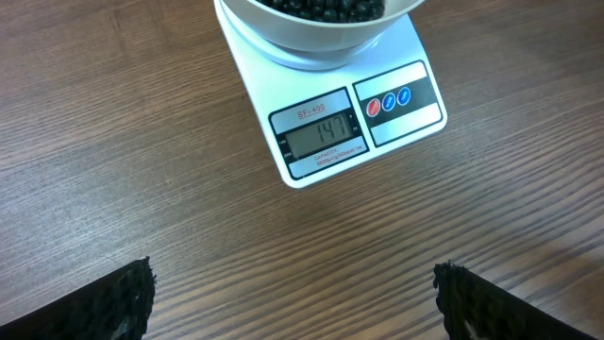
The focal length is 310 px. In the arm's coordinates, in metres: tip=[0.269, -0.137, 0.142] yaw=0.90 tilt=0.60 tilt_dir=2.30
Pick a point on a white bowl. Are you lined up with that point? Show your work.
White bowl: at (311, 34)
Going straight down, the gripper lands at: (280, 237)
Error right in the picture ≈ 0.012 m
Error up in the picture ≈ 0.120 m
Picture right, in the arm's axes = (cos(yaw), sin(yaw)) = (cos(0.90), sin(0.90)) = (0.622, 0.783)
Picture up, in the arm's axes = (-sin(yaw), cos(yaw)) = (-0.783, 0.622)
Move = error right × picture right + error up × picture up = 0.012 × (0.622, 0.783) + 0.120 × (-0.783, 0.622) = (-0.086, 0.084) m
Goal = tip + move = (0.269, -0.137) + (-0.086, 0.084) = (0.183, -0.053) m
Length of the move = √((-0.086)² + 0.084²) = 0.120 m
Lined up (within 0.02 m)? 0.120 ≥ 0.02, so no
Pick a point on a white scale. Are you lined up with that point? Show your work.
White scale: at (396, 127)
Going straight down, the gripper lands at: (280, 237)
Error right in the picture ≈ 0.094 m
Error up in the picture ≈ 0.090 m
Picture right, in the arm's axes = (cos(yaw), sin(yaw)) = (cos(0.90), sin(0.90)) = (0.622, 0.783)
Picture up, in the arm's axes = (-sin(yaw), cos(yaw)) = (-0.783, 0.622)
Move = error right × picture right + error up × picture up = 0.094 × (0.622, 0.783) + 0.090 × (-0.783, 0.622) = (-0.012, 0.130) m
Goal = tip + move = (0.269, -0.137) + (-0.012, 0.130) = (0.257, -0.007) m
Length of the move = √((-0.012)² + 0.130²) = 0.131 m
Lined up (within 0.02 m)? 0.131 ≥ 0.02, so no
